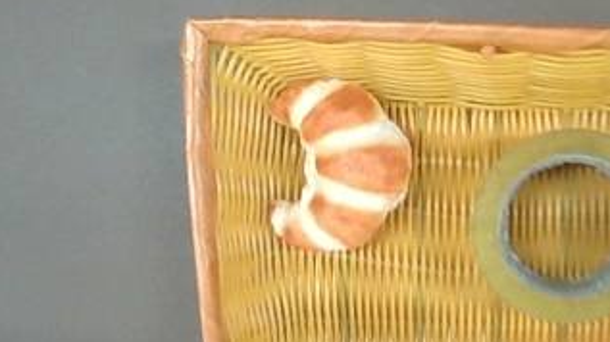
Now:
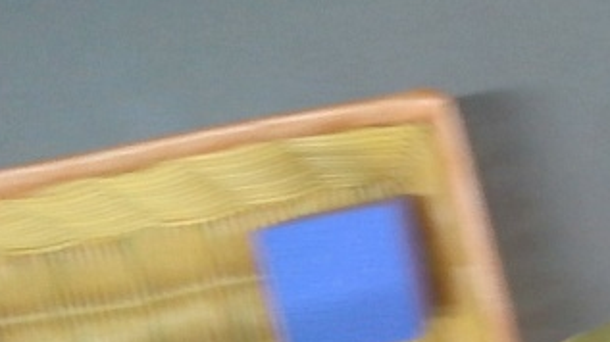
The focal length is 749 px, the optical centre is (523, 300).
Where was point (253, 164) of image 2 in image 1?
out of view
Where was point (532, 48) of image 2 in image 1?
out of view
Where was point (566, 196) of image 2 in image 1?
out of view
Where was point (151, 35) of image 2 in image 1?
out of view
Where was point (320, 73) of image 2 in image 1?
out of view
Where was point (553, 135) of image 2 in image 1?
out of view
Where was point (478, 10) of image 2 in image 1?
out of view
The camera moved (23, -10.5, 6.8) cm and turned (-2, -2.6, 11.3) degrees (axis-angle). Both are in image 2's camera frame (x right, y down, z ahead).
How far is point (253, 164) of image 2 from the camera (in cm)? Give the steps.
In image 1: out of view, so can't triangulate
Depth ≈ 33.7 cm
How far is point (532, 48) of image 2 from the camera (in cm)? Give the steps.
In image 1: out of view, so can't triangulate
Depth ≈ 36.7 cm
